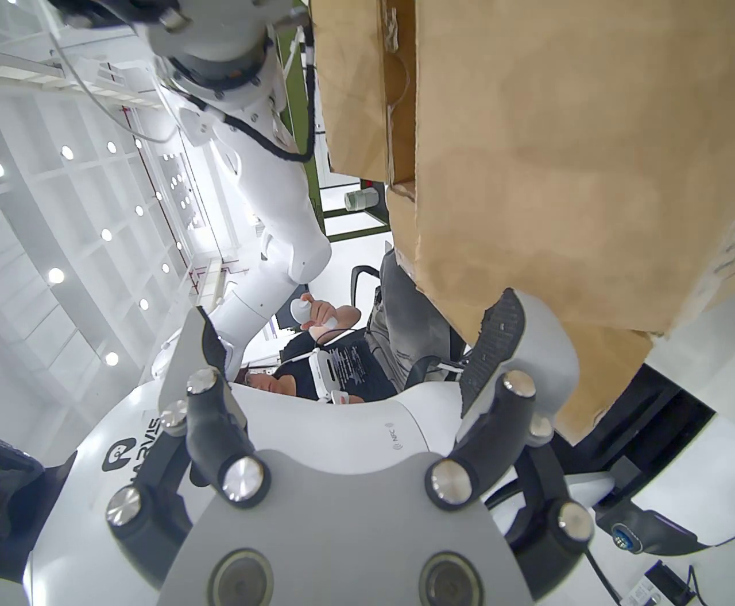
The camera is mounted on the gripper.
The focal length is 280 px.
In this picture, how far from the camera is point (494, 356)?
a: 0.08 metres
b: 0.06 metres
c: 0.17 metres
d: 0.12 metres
a
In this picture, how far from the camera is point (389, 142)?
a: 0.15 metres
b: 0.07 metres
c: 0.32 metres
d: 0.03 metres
c
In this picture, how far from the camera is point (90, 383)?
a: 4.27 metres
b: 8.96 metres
a
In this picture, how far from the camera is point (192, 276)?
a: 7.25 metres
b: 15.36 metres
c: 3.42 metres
a
